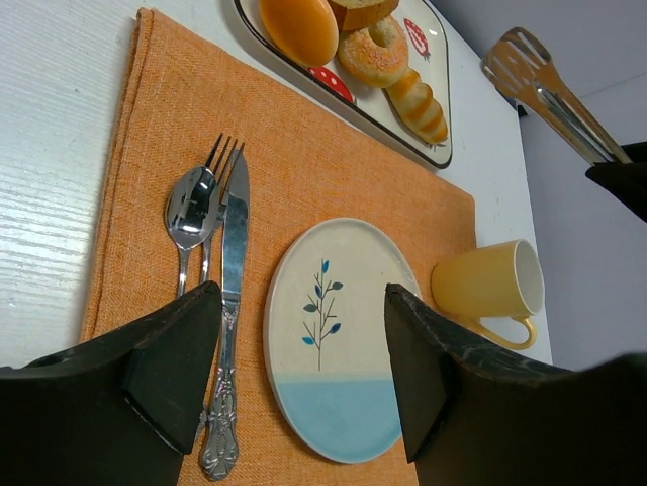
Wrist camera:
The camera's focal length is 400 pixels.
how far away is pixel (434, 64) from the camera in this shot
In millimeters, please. 591
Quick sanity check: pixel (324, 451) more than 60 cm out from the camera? no
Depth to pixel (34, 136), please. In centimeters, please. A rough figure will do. 22
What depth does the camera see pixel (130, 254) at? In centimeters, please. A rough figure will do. 23
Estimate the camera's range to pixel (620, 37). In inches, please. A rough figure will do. 27
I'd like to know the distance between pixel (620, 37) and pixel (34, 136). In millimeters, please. 895
